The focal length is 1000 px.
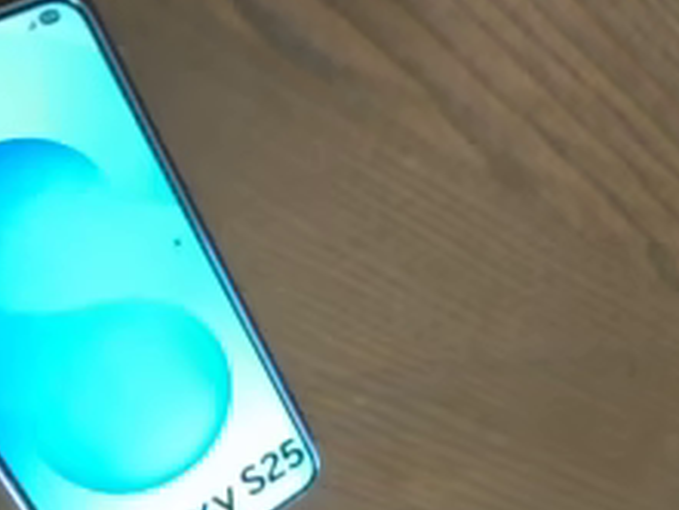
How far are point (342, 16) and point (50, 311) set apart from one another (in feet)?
0.380

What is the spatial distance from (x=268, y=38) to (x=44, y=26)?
61mm

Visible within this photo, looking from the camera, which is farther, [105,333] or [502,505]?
[502,505]

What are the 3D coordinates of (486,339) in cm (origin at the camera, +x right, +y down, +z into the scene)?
(4.9, 2.8, 32.9)

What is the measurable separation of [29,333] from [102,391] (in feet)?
0.074

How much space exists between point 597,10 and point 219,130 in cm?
14.6

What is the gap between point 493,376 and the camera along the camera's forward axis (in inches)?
13.02

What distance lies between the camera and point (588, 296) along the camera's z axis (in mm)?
350

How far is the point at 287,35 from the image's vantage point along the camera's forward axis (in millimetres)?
291

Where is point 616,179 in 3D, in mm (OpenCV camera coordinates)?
(100, -28, 353)

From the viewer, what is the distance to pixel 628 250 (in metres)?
0.358

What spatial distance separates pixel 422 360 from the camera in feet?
1.042

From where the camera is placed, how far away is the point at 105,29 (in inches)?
10.52

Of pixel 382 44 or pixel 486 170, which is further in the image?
pixel 486 170

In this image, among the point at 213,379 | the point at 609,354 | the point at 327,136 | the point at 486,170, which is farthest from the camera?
the point at 609,354

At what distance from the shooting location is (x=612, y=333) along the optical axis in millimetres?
357

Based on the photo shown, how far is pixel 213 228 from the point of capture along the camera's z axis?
28.3 centimetres

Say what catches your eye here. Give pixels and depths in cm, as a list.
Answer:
- phone [53,305]: 25.6 cm
